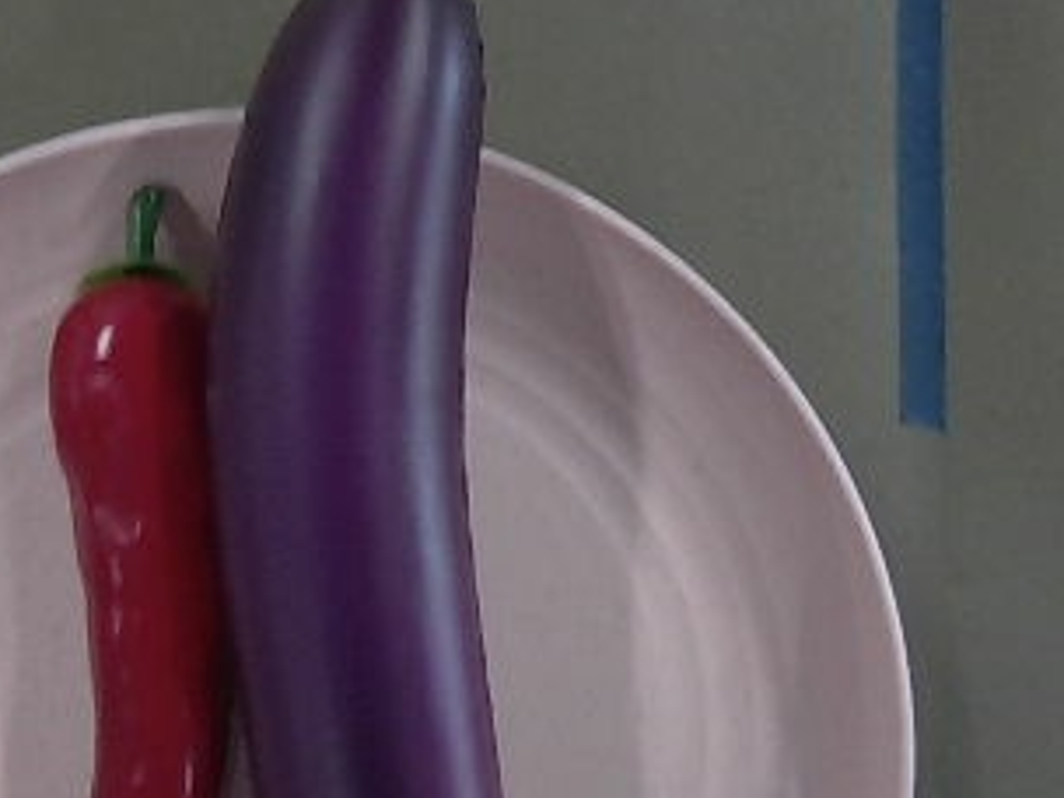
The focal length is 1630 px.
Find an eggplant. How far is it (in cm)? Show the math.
Pixel: (348, 215)
Opposite edges: (227, 597), (475, 578)
Apparent span = sqrt((475 - 227)**2 + (597 - 578)**2) = 249 px
Actual span ~ 4.0 cm
Distance = focal length * actual span / apparent span = 1630 * 4.0 / 249 = 26.2 cm
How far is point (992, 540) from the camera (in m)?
0.334
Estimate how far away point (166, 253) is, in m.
0.300
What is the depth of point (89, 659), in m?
0.294
